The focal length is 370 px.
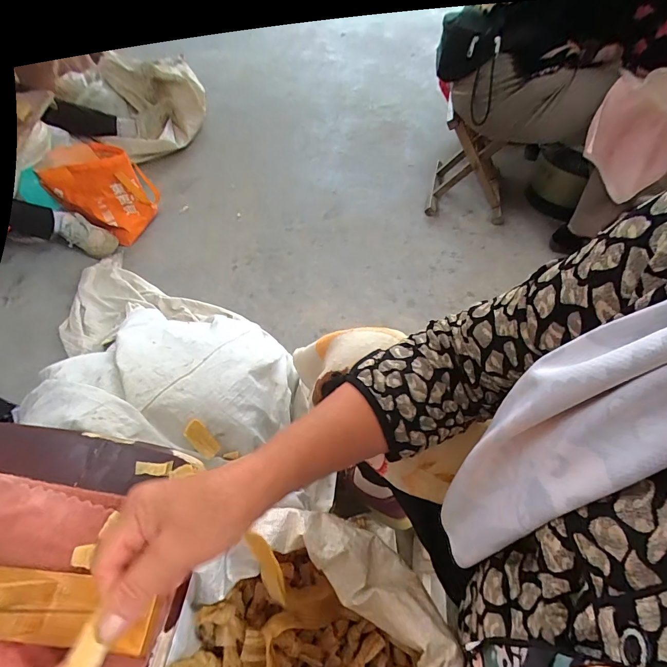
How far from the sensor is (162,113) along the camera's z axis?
159.8 cm

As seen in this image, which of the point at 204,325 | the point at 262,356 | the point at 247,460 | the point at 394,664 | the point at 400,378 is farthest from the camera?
the point at 204,325

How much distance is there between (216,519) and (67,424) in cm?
37.8

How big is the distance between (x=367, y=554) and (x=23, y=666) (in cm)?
28.5

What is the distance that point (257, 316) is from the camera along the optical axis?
42.44 inches

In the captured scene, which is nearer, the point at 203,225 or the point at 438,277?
the point at 438,277

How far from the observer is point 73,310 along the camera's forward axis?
1.074 metres

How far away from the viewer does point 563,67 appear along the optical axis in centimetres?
90.6

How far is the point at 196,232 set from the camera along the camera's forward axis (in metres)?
1.289

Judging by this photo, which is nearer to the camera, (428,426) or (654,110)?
(428,426)

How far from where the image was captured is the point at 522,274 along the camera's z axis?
4.186ft

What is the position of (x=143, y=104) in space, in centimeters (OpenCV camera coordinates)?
(-79.9, -96.5, 155.4)

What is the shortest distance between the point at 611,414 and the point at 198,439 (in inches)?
20.11

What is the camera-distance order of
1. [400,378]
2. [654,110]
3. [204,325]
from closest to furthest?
[400,378] < [204,325] < [654,110]

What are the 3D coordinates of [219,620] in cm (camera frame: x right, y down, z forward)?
(-12.0, 30.0, 38.6)

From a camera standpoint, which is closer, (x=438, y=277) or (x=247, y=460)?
(x=247, y=460)

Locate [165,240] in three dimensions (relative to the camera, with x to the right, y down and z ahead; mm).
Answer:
(-585, -325, 1287)

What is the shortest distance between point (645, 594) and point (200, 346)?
61.9 centimetres

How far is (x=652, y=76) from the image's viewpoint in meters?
0.819

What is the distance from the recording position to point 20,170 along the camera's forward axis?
3.624 feet

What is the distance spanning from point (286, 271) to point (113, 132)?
98.5 centimetres

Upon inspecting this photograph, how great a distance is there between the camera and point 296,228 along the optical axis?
4.500 ft

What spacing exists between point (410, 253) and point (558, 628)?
1.153 metres
